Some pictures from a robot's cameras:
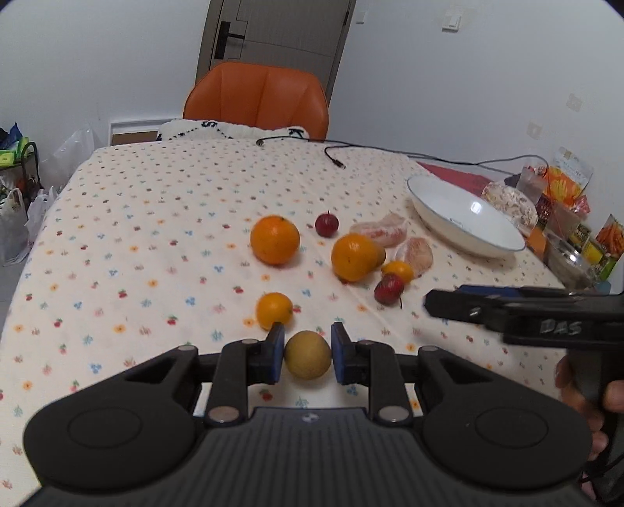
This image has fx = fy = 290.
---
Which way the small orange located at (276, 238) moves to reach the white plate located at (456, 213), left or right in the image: right.
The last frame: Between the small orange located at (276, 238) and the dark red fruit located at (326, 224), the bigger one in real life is the small orange.
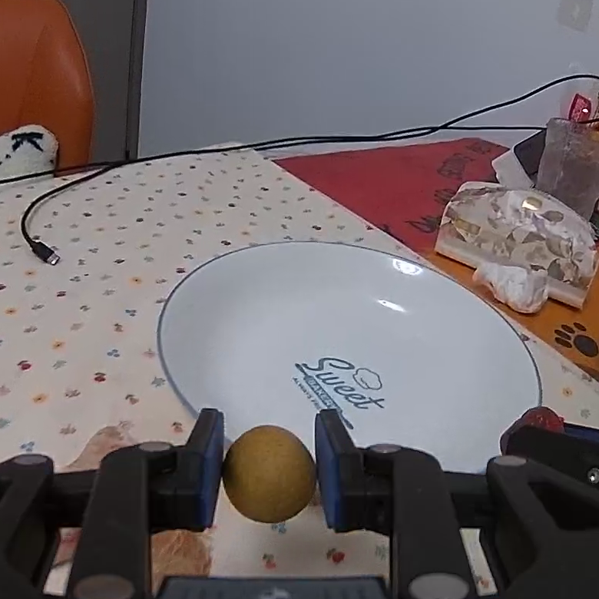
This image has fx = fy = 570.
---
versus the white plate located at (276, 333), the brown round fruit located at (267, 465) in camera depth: closer
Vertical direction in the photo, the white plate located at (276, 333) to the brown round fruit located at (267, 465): down.
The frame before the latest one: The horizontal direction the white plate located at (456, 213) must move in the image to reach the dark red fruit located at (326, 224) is left.
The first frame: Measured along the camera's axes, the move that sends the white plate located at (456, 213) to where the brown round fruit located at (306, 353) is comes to 9.6 inches to the left, 4.9 inches down and 11.5 inches back.
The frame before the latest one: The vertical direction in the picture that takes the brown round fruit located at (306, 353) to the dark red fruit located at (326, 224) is up.
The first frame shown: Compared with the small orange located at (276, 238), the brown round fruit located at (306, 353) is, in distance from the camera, closer.
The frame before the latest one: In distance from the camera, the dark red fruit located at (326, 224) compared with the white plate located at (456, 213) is closer.
